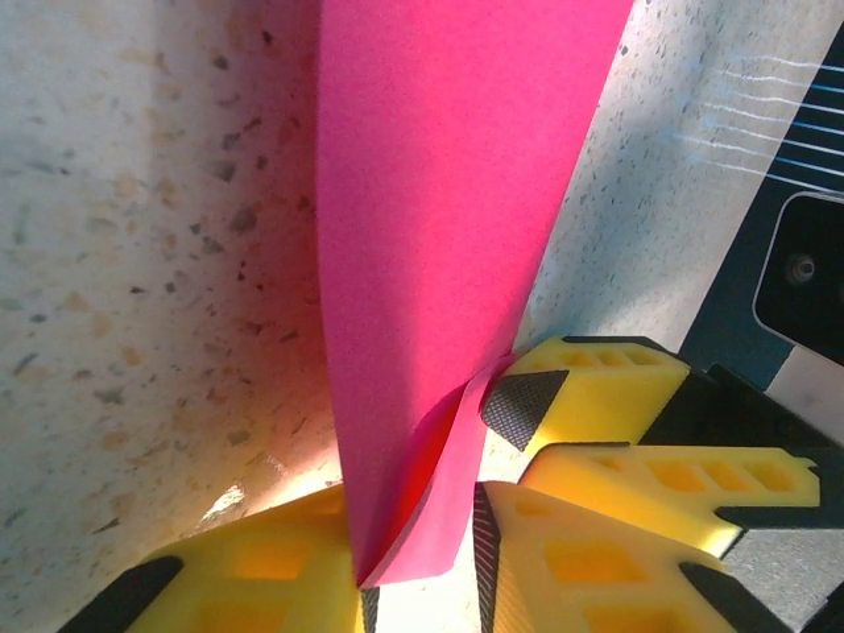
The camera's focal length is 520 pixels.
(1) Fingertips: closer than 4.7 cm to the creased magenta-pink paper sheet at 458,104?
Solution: no
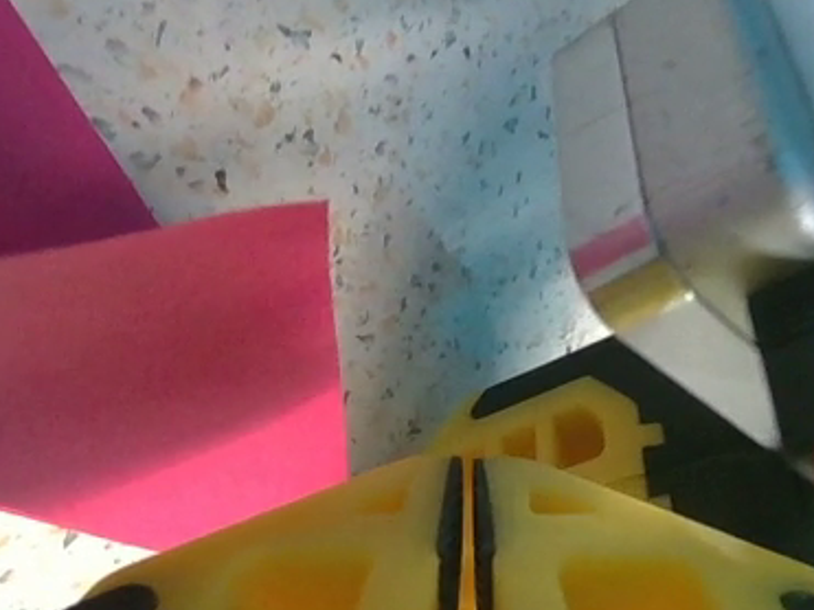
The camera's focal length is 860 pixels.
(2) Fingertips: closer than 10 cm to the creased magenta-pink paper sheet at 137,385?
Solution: yes
